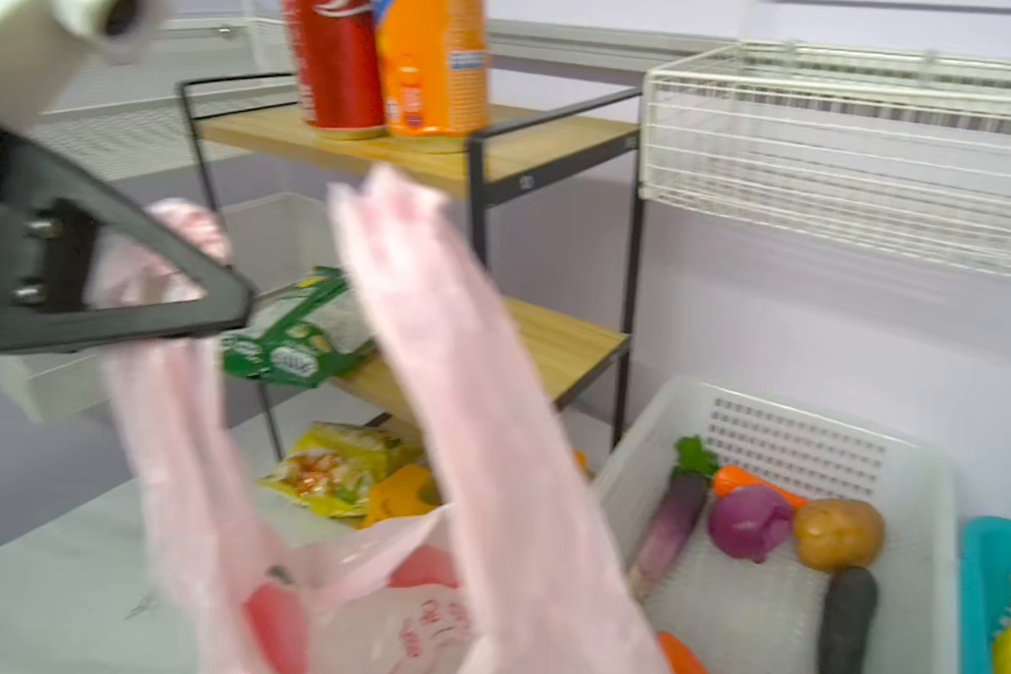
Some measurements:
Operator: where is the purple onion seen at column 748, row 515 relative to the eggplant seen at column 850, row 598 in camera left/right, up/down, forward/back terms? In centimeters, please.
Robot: left 6.8 centimeters, up 5.4 centimeters, forward 4.7 centimeters
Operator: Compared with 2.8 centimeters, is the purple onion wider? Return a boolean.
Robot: true
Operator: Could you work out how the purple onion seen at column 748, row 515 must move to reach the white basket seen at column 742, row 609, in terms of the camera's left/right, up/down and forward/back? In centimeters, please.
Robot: left 0.8 centimeters, down 7.4 centimeters, back 1.1 centimeters
